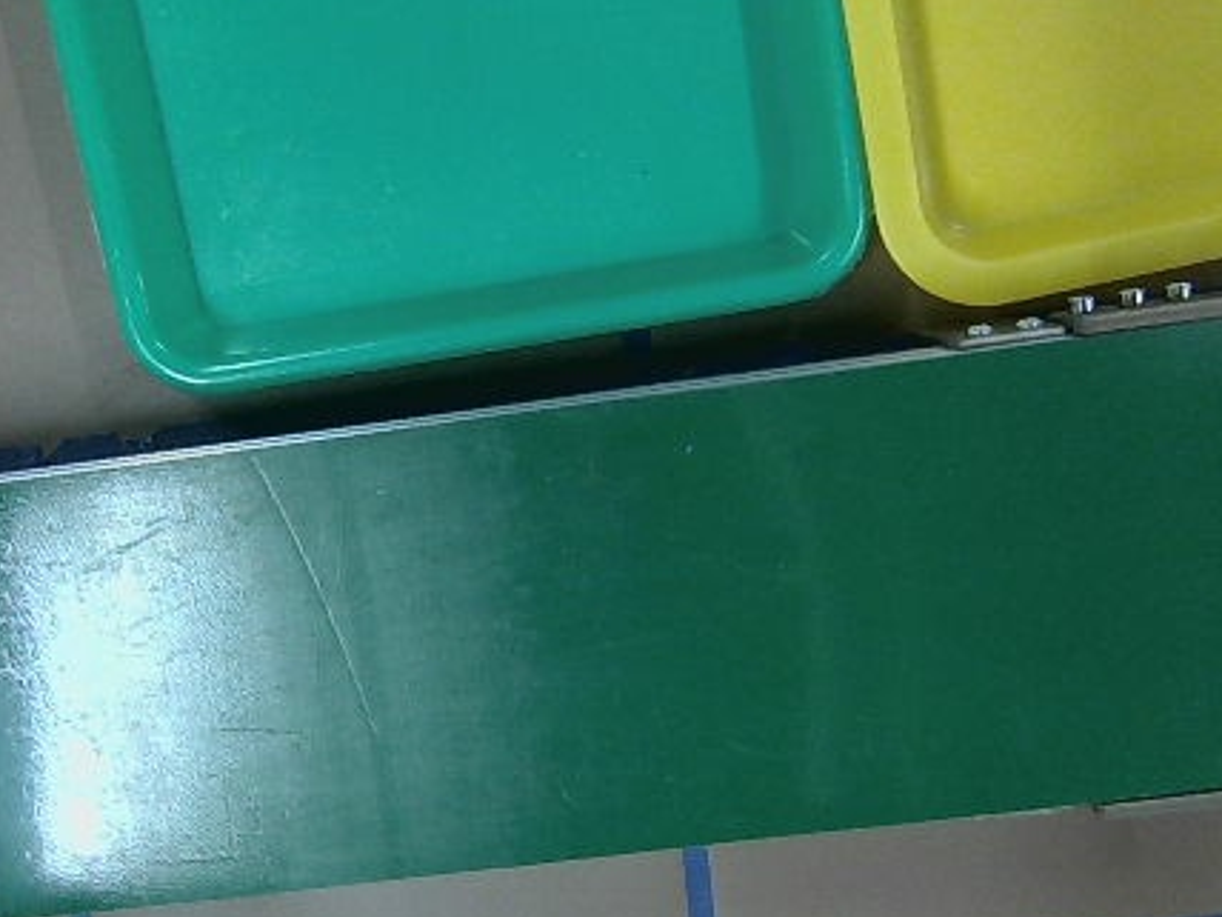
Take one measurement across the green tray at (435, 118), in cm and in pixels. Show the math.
Real span ≈ 24.8 cm
Opposite edges: (80, 144), (843, 32)
Span in the image = √((843 − 80)² + (144 − 32)²) = 771 px
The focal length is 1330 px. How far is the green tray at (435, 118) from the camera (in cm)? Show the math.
Depth = focal length × real span / span in the image = 1330 × 24.8 / 771 = 42.8 cm
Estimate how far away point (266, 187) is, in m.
0.45
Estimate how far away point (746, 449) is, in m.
0.40
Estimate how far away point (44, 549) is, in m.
0.42
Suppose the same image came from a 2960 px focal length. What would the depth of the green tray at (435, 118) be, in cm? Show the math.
Depth = focal length × real span / span in the image = 2960 × 24.8 / 771 = 95.2 cm
